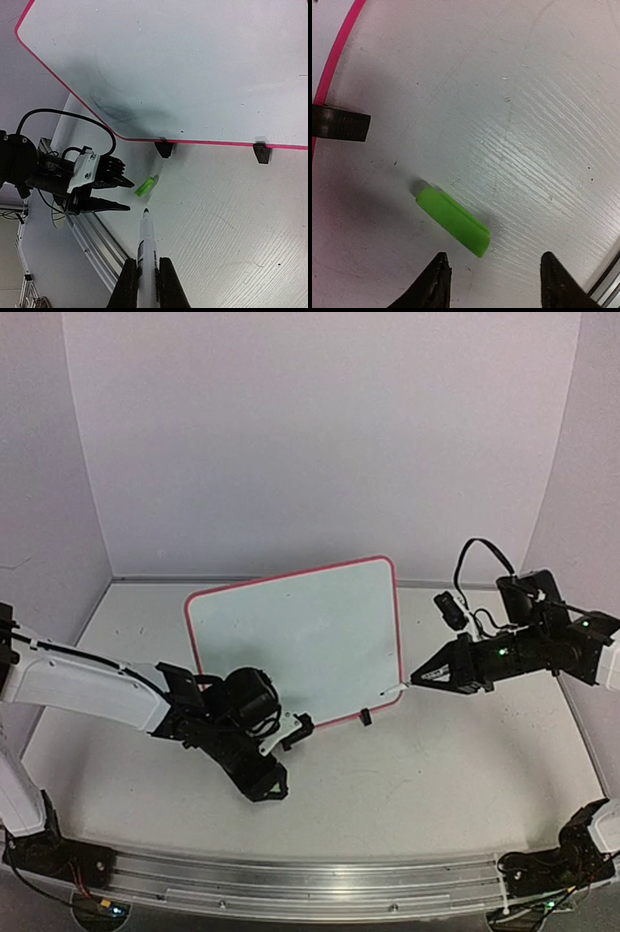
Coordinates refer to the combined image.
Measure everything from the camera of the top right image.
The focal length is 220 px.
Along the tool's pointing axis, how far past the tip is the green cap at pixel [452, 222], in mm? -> 16 mm
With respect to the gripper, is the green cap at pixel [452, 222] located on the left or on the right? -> Left
